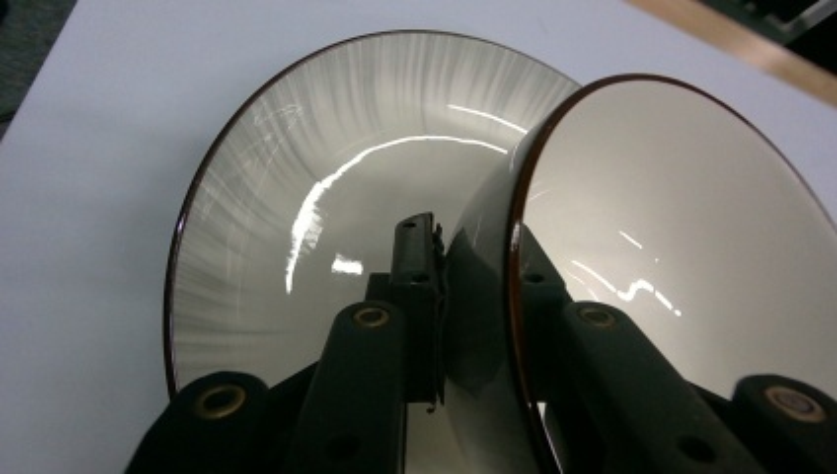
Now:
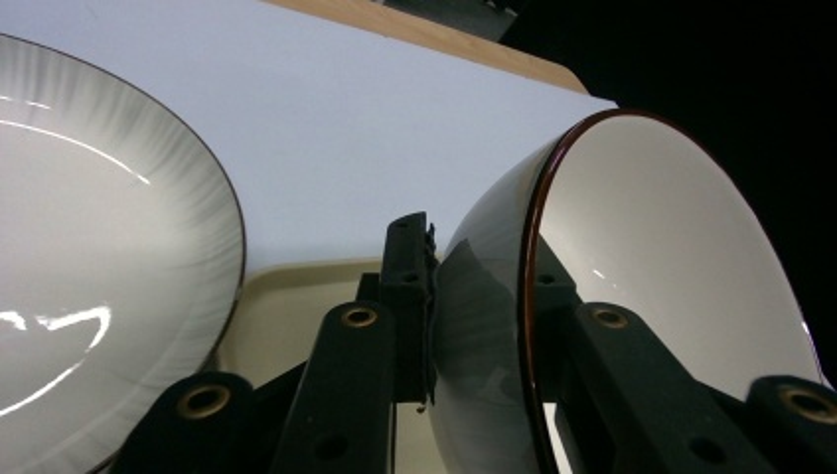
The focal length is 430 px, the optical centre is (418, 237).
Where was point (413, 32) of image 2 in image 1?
[770, 62]
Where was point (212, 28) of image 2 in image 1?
[626, 50]
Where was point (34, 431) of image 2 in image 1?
out of view
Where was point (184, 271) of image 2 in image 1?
hidden
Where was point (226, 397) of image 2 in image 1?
on the gripper
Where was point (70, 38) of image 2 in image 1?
[530, 54]
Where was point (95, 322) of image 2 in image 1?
hidden
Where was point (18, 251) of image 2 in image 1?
hidden
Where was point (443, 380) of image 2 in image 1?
on the gripper
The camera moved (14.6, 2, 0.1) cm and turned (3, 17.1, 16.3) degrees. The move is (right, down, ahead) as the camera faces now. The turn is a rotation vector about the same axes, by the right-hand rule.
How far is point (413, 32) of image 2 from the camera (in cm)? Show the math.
In image 1: (770, 62)
Lens distortion: small
Without the rotation = (770, 62) rotated by (-3, -17.1, -16.3) degrees = (544, 52)
Parallax in x = 544 - 413 = 131 px
Pixels from centre = 544 - 418 = 126 px
Depth = (focal length * move right - pixels from centre * move ahead) / parallax = (430 * 14.6 - 126 * 0.1) / 131 = (6278 - 12.6) / 131 = 6265.4 / 131 = 47.8 cm
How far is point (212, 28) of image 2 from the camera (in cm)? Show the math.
In image 1: (626, 50)
Lens distortion: small
Without the rotation = (626, 50) rotated by (-3, -17.1, -16.3) degrees = (432, 60)
Parallax in x = 432 - 212 = 220 px
Pixels from centre = 432 - 418 = 14 px
Depth = (focal length * move right - pixels from centre * move ahead) / parallax = (430 * 14.6 - 14 * 0.1) / 220 = (6278 - 1.4) / 220 = 6276.6 / 220 = 28.5 cm
